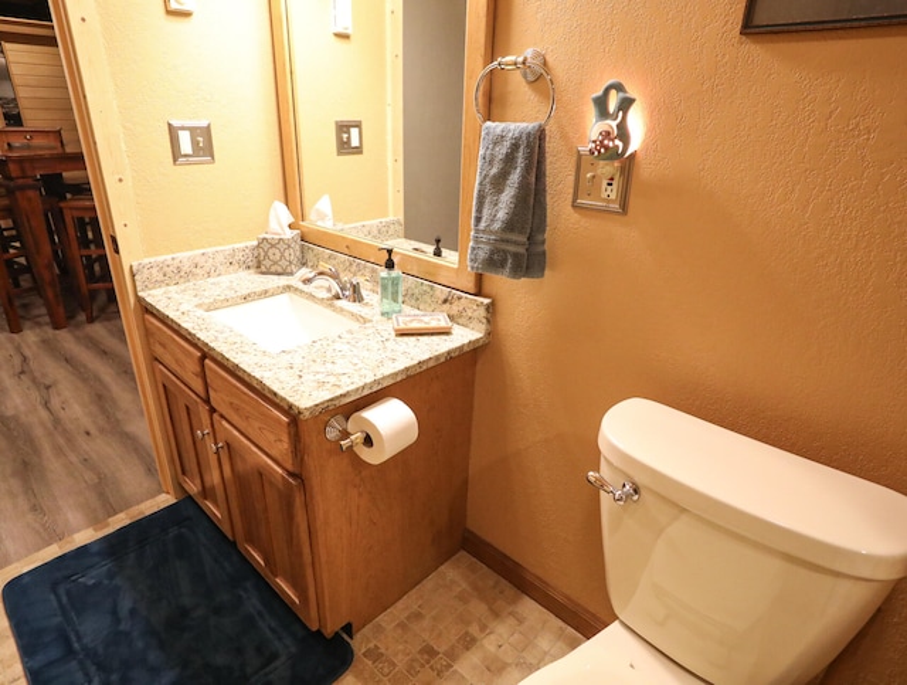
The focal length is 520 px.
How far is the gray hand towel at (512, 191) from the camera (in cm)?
113.2
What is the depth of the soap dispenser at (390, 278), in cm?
144.7
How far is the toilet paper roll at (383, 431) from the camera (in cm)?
111.2
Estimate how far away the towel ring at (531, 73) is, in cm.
108.7
